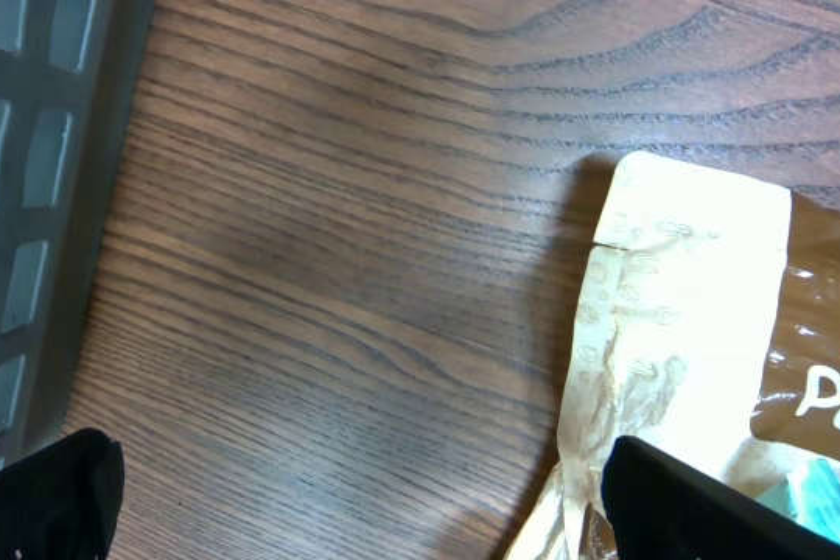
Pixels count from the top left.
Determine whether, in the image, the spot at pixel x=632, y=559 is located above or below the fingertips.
below
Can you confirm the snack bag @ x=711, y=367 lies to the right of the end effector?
yes
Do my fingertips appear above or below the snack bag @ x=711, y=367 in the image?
below
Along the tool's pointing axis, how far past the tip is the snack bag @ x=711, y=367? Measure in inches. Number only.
1
